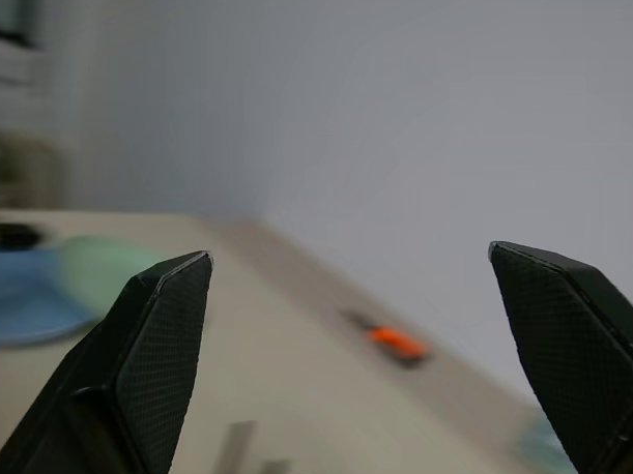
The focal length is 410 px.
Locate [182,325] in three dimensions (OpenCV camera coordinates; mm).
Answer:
(-26, 18, 81)

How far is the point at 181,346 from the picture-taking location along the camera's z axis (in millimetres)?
79

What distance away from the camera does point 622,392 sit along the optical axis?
0.060 meters

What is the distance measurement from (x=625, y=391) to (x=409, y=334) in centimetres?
68.1

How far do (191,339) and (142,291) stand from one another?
1.9cm

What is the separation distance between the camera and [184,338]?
0.268ft

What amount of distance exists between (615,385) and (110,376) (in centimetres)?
7.4

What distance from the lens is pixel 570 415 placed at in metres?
0.072

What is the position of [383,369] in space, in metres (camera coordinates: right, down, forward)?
(0.099, 0.196, 0.602)

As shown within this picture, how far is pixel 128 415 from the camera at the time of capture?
0.060m

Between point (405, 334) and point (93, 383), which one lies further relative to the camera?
point (405, 334)

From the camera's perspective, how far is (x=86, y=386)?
0.056m

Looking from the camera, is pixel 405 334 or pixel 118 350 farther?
pixel 405 334

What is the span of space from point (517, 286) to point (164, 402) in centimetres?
7.5

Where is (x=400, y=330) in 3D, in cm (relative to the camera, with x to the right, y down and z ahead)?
(14.8, 16.6, 72.4)

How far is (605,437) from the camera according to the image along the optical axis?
0.063m

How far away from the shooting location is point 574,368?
0.230 ft

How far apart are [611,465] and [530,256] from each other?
0.038 m

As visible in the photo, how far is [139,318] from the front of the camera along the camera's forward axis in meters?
0.066
